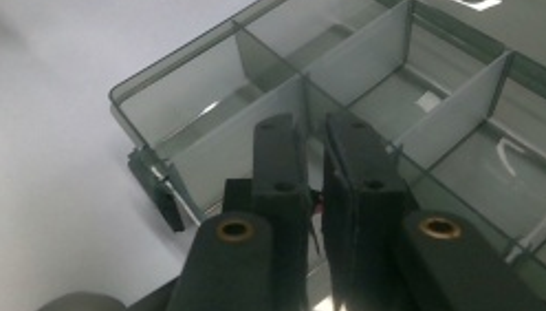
the point at 91,118 depth value: 245 mm
sensor-to-point at 119,248 distance: 200 mm
depth at the point at 399,285: 75 mm
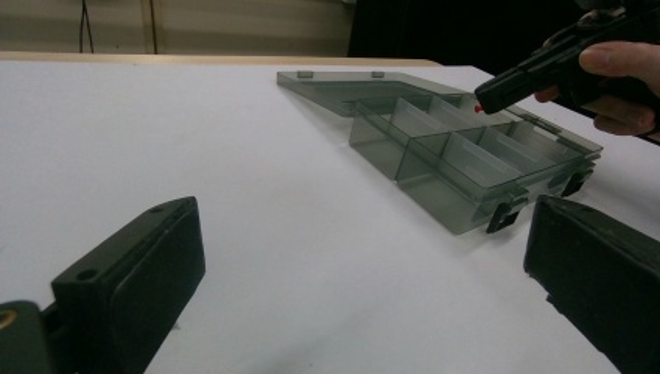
the point at 310,137 depth value: 294 mm
sensor-to-point at 601,195 distance: 318 mm
depth at the point at 511,100: 291 mm
